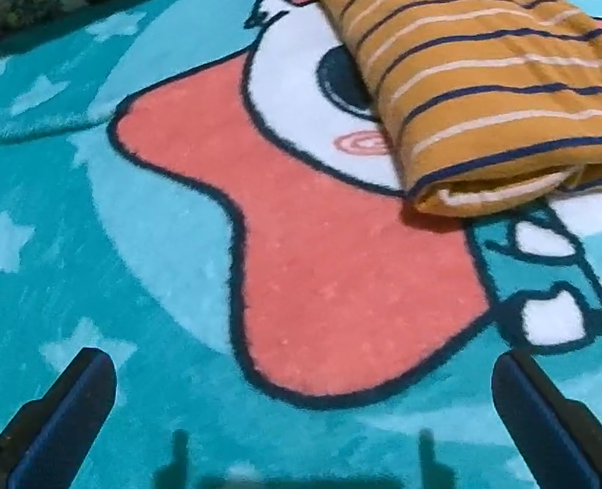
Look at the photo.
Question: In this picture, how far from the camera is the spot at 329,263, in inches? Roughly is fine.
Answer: Approximately 9 in.

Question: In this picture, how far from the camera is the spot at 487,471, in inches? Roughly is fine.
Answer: Approximately 7 in.

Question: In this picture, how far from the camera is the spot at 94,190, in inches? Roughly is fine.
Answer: Approximately 11 in.

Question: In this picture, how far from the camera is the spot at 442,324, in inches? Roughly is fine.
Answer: Approximately 8 in.

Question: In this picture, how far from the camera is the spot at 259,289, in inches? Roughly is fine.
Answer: Approximately 9 in.

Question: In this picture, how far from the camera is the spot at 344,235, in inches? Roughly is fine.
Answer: Approximately 10 in.

